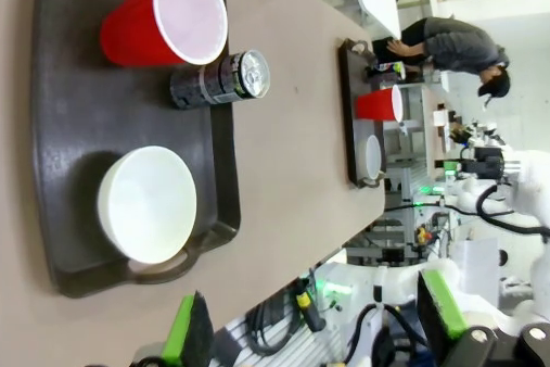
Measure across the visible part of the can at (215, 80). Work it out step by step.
True size: about 12.3 cm
Edge pixels: (171, 89), (268, 71)
Size in the image = sqrt((268 - 171)^2 + (89 - 71)^2) = 99 px
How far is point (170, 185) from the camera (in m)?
0.395
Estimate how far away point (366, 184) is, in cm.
109.7
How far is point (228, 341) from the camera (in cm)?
75.7
